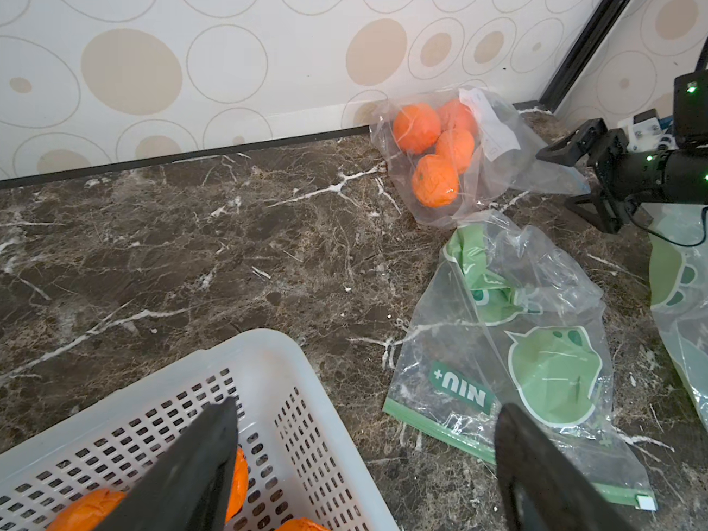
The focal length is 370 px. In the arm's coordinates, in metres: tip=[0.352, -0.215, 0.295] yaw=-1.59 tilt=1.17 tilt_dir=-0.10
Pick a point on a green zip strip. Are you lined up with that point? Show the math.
Green zip strip: pixel (450, 438)
Where the gripper would land if it went straight down: (302, 503)
Offset right in the image ≈ 0.142 m
Offset up in the image ≈ 0.051 m
Image right, in the arm's axes = (cos(yaw), sin(yaw)) = (cos(-1.59), sin(-1.59)) = (-0.019, -1.000)
Image up, in the arm's axes = (-sin(yaw), cos(yaw)) = (1.000, -0.019)
Move = offset right × image right + offset up × image up = 0.142 × (-0.019, -1.000) + 0.051 × (1.000, -0.019) = (0.048, -0.143) m
New position = tip + move = (0.352, -0.215) + (0.048, -0.143) = (0.400, -0.358) m
Distance to move = √(0.048² + (-0.143)²) = 0.151 m
Lined up (within 0.02 m)? 0.151 ≥ 0.02, so no
